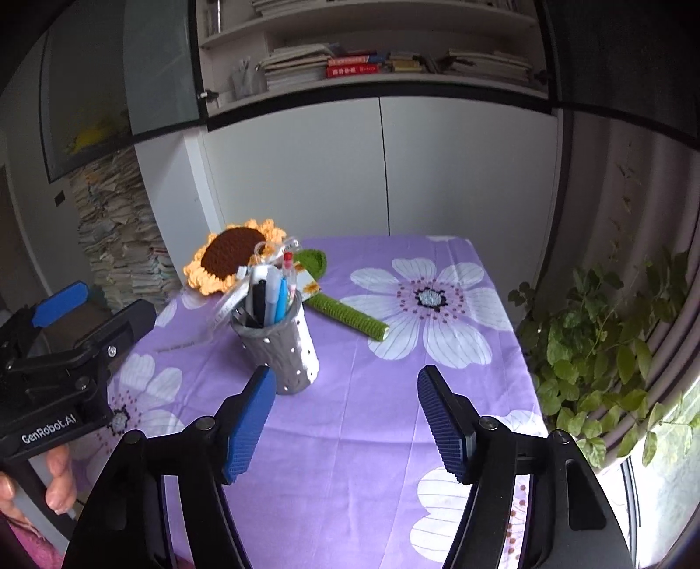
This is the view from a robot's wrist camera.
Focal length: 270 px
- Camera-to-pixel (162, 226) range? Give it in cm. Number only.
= 73.9
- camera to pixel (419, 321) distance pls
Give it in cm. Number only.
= 34.3
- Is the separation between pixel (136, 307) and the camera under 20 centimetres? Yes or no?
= yes
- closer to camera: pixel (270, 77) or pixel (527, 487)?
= pixel (527, 487)
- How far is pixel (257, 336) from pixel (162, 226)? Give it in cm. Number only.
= 81.1
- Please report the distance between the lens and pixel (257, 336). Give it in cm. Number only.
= 21.7
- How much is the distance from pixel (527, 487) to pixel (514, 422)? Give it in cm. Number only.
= 7.1
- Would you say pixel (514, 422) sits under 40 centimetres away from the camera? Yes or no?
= yes
